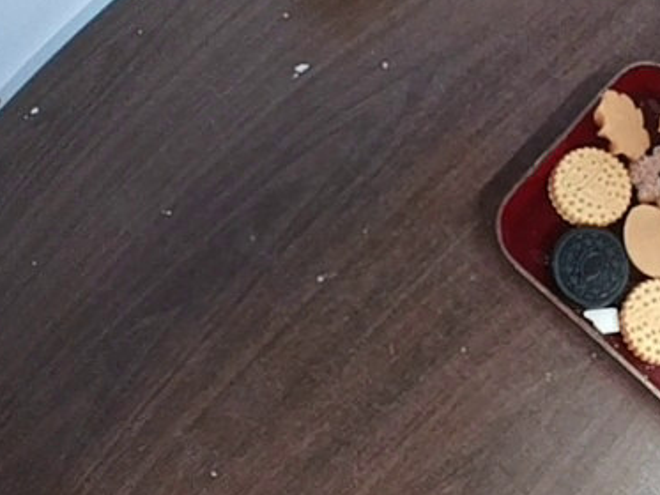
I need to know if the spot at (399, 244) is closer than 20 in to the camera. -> Yes
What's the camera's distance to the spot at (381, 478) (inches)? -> 12.2
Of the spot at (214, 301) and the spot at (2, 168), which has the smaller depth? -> spot at (214, 301)
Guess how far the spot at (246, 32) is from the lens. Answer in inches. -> 15.8
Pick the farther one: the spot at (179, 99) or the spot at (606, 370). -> spot at (179, 99)
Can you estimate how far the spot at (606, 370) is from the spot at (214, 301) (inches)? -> 9.1
